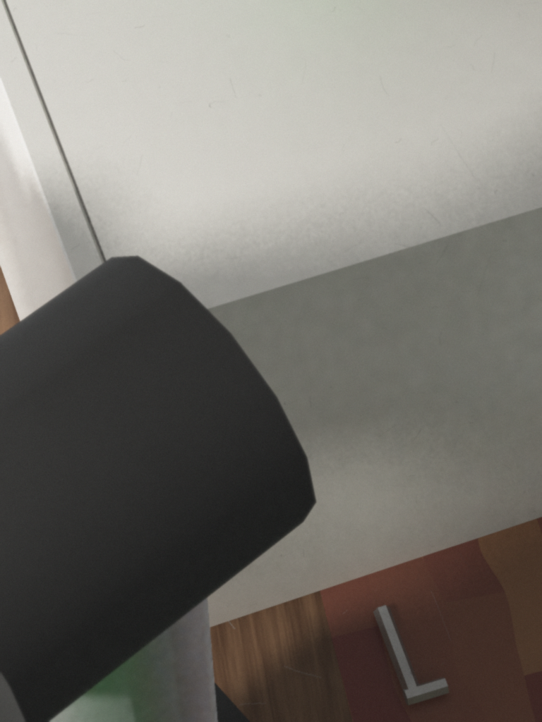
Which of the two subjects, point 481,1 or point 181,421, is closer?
point 181,421

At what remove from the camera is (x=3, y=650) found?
603 millimetres

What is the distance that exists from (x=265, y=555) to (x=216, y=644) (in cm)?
7.4

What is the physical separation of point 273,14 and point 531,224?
0.147m

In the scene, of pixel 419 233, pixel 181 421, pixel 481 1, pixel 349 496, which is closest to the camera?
pixel 181 421

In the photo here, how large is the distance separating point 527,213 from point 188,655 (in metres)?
0.249

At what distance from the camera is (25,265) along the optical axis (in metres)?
1.048

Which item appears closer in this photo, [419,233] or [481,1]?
[419,233]

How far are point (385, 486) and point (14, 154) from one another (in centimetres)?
25.3

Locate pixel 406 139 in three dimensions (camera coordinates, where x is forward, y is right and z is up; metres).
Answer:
(0.877, 0.056, 0.092)

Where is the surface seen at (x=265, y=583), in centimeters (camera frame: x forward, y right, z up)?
(108.4, -0.3, -11.4)

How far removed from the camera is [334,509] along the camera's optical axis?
3.404 feet

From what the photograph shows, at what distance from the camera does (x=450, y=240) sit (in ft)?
2.808

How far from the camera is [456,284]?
2.916 feet

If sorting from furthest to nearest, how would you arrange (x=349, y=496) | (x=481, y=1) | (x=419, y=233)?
(x=349, y=496) > (x=481, y=1) > (x=419, y=233)

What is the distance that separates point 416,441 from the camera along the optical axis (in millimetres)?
1004

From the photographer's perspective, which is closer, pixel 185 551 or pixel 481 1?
pixel 185 551

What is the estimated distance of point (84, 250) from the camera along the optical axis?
33.39 inches

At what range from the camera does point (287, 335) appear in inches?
34.43

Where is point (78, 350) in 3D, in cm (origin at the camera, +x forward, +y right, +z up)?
(63.0, -5.7, 0.3)

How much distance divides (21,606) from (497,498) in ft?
1.737

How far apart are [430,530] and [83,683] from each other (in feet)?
1.612

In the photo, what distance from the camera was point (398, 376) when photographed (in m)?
0.942
